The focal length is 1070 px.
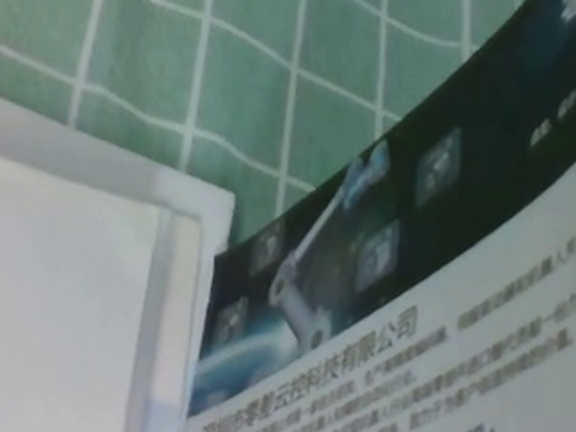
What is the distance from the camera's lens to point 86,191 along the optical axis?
0.318 metres

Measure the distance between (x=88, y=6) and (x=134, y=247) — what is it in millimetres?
99

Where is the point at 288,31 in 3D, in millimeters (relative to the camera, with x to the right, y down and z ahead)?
(0, -72, 417)

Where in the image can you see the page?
[487, 350]

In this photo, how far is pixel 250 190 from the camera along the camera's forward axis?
0.375m

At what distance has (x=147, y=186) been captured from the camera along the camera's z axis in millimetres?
346

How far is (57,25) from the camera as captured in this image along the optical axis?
0.359 meters

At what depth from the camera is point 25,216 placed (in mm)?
300

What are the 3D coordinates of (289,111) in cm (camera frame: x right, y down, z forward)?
(0.1, -3.9, 40.0)

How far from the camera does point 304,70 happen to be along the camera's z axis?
413mm

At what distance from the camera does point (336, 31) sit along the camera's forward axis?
1.420 feet

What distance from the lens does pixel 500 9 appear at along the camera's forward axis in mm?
502
